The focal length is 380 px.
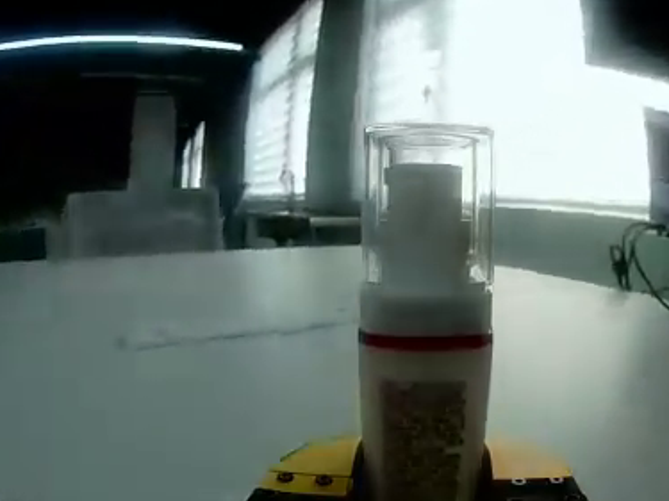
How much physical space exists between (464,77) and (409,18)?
24.62 inches

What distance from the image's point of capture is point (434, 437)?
0.239ft

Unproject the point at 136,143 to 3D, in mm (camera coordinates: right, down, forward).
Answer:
(-2522, -1344, 4161)

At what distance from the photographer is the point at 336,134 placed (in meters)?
2.323

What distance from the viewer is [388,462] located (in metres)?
0.077

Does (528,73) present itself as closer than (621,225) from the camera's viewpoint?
No

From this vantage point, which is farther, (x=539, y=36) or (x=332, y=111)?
(x=332, y=111)

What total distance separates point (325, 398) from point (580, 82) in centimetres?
128.3

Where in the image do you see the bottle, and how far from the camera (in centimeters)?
(425, 400), 7.2 centimeters

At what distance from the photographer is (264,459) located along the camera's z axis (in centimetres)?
15.7

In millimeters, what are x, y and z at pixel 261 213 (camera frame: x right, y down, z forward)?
(-495, -253, 2514)

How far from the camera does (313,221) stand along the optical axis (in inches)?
63.67

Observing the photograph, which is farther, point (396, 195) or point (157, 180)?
point (157, 180)

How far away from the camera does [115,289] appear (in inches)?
19.53

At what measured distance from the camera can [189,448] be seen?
0.529ft

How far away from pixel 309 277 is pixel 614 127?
40.10 inches

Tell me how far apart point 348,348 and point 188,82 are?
4831 mm

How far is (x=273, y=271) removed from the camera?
65.8 centimetres
